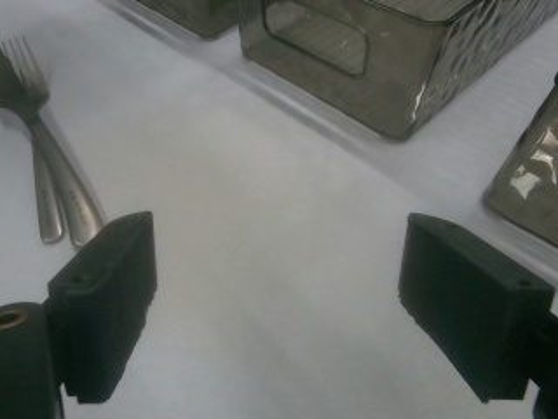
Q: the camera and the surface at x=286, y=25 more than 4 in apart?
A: Yes.
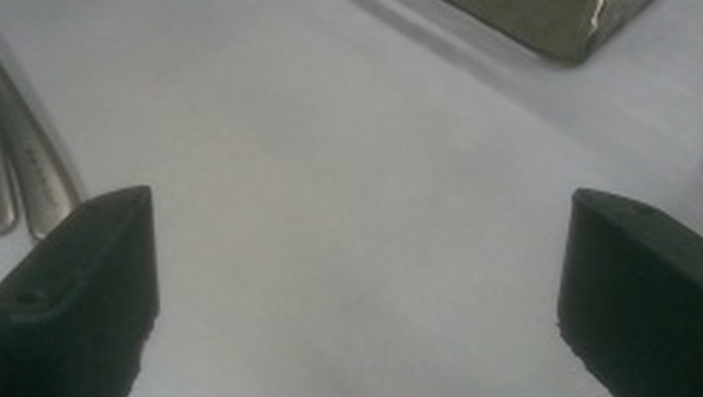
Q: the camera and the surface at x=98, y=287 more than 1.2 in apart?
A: Yes.
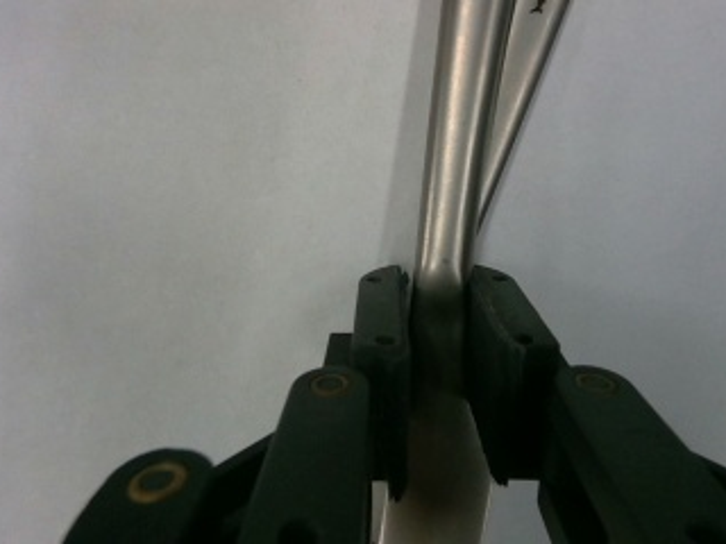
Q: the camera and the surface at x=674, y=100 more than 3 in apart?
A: Yes.
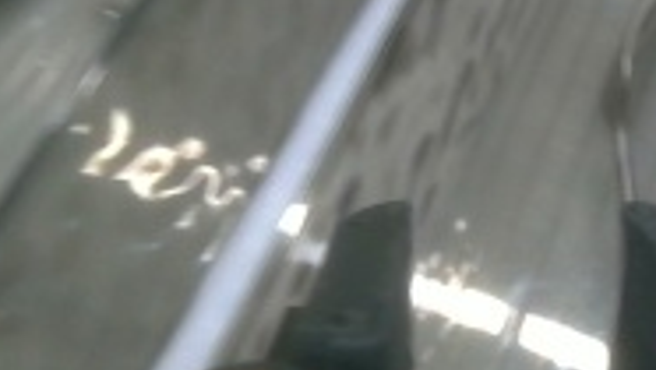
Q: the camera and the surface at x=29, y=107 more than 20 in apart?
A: No.
